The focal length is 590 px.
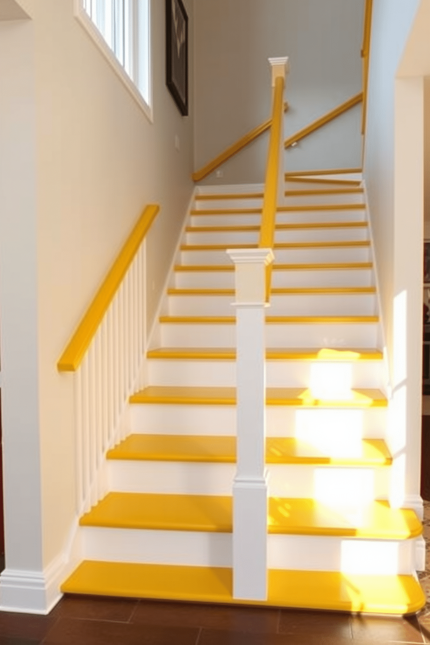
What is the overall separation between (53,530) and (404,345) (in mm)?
1699

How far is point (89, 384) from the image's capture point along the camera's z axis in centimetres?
260

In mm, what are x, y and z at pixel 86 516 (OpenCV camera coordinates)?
(-548, 828, 2496)

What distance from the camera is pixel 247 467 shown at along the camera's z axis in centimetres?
224

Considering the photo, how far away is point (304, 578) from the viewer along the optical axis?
7.64 ft

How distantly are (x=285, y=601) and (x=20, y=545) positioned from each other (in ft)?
3.35

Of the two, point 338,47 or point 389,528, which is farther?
point 338,47

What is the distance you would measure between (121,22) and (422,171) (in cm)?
195

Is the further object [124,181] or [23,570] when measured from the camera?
[124,181]

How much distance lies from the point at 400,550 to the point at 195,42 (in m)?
5.33

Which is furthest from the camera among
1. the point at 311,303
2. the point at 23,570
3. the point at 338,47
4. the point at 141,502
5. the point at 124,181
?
the point at 338,47

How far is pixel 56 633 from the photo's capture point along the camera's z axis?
2.07 metres

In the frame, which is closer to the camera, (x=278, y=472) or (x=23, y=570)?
(x=23, y=570)

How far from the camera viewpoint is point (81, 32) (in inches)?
99.3

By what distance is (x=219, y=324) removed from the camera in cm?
372

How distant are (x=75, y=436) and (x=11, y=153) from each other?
1161 mm

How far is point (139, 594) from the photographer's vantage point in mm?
2264

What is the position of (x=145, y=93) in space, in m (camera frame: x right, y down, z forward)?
(-0.44, -1.46, 3.75)

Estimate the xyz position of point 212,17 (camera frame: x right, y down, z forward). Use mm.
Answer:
(-24, -3111, 5977)

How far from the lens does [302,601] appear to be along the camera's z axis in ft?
7.16

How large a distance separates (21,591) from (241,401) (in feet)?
3.63

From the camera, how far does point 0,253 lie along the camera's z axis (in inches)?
84.6

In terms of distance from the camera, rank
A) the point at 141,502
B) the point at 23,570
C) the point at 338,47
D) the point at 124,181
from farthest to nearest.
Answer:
the point at 338,47
the point at 124,181
the point at 141,502
the point at 23,570
